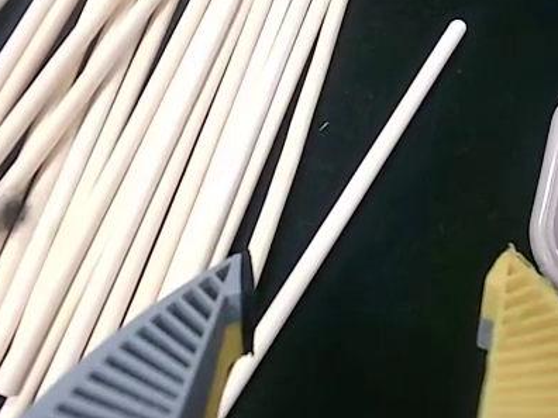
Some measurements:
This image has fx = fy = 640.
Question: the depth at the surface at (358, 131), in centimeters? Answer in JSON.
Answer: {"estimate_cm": 19.3}

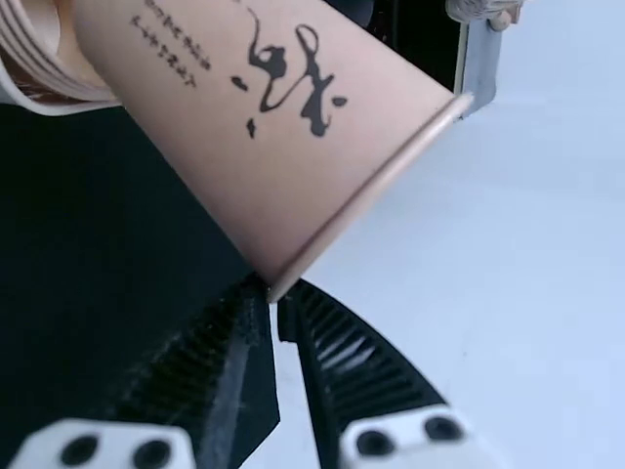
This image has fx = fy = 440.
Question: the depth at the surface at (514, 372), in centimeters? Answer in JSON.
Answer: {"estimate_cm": 73.4}

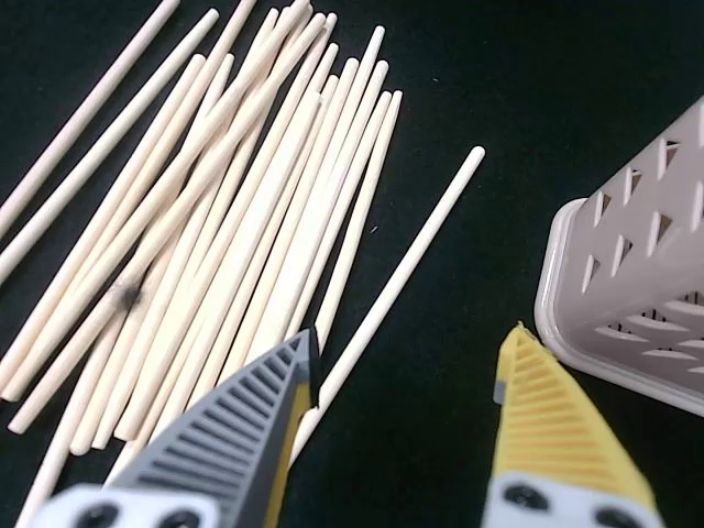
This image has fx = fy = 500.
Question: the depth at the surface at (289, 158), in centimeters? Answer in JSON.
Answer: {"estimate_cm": 19.5}

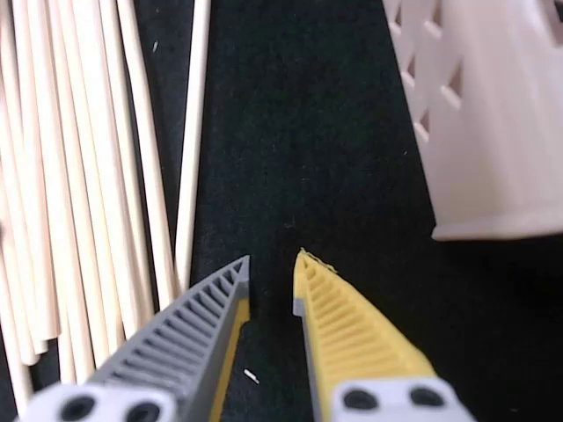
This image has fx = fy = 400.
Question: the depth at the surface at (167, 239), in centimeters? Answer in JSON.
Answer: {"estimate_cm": 13.7}

